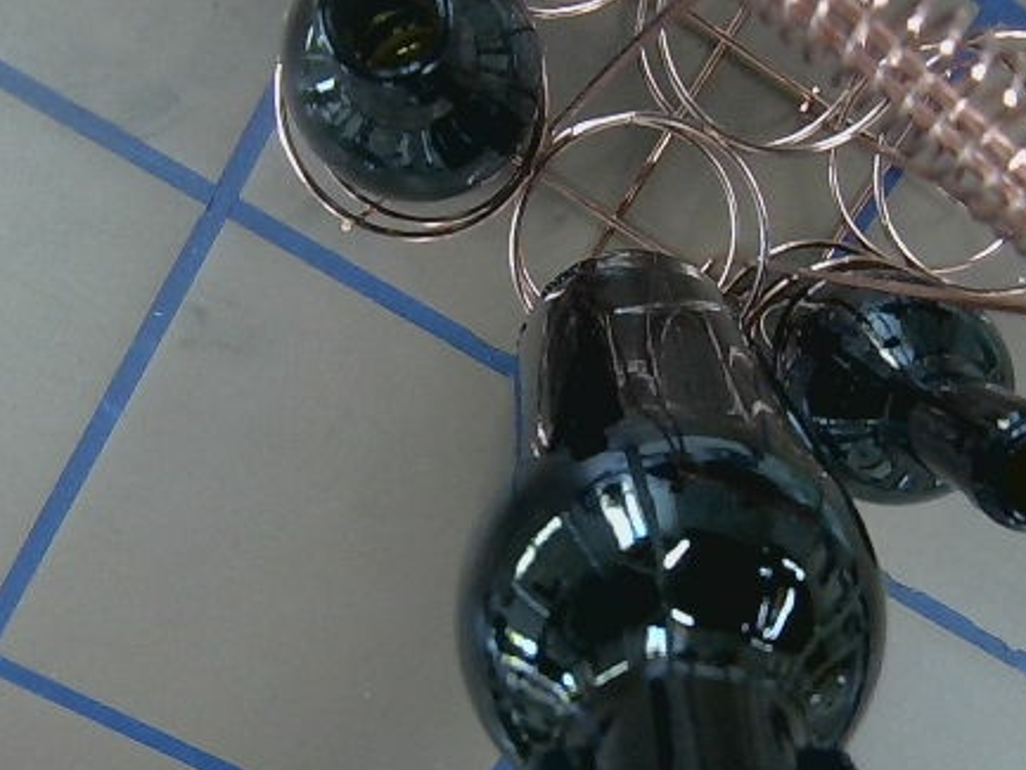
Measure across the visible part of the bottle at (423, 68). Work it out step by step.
True size ≈ 7.1 cm
Edge pixels: (280, 68), (541, 68)
Size in pixels = 541 − 280 = 261 px
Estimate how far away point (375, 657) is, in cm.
51.0
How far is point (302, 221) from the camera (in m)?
0.460
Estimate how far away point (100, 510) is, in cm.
48.4
